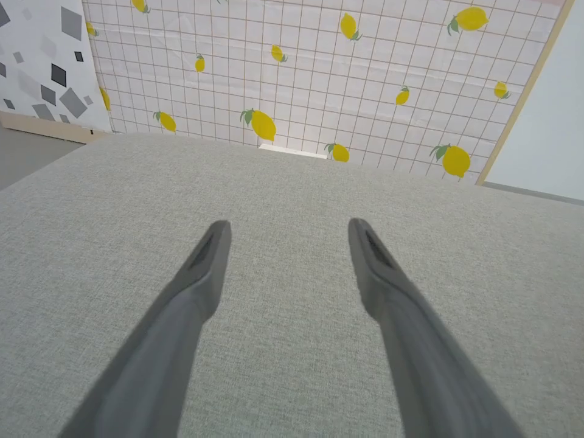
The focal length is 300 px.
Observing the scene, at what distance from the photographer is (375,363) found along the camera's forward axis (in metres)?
0.19

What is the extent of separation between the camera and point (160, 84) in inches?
33.71

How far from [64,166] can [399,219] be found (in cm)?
39.3

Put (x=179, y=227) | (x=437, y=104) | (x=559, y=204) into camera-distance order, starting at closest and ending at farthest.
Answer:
(x=179, y=227)
(x=559, y=204)
(x=437, y=104)

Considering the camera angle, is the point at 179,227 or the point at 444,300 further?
the point at 179,227

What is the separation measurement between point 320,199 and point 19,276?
0.27 m

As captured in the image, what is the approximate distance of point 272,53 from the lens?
75.6 cm

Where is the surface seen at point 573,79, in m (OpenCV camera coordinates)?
(0.770, -0.381, 0.809)

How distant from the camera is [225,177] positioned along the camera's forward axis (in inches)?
13.44

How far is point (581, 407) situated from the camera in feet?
0.60

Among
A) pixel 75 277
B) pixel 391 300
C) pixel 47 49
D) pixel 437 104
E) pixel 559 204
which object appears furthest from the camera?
pixel 47 49

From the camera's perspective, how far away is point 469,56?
0.69m

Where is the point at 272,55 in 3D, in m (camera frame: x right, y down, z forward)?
(-0.052, -0.425, 0.760)

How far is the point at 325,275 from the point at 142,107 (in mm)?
923

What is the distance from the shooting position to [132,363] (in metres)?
0.06

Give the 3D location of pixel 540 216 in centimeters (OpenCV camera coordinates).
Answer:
(28.8, -0.3, 35.6)

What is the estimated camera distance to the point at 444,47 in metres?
0.69

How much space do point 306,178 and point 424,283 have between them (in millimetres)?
177

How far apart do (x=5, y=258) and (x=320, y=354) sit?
0.26 m

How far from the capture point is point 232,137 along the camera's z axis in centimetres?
90.8

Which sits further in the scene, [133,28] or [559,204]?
[133,28]

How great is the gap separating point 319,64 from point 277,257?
0.67m

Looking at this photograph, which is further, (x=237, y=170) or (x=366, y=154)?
(x=366, y=154)
